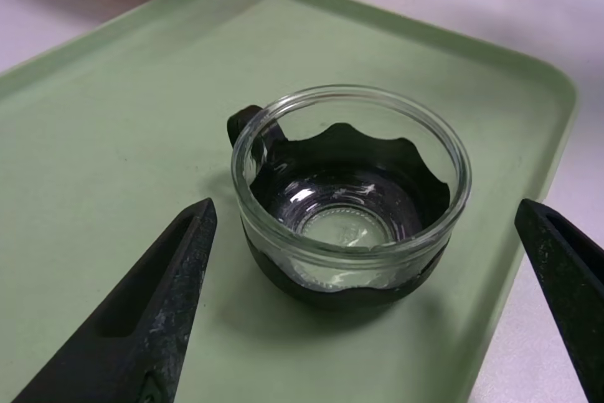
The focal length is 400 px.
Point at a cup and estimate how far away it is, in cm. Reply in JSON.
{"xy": [350, 167], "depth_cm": 16.8}
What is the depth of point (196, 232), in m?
0.102
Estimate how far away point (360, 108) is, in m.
0.155
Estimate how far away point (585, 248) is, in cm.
9.5
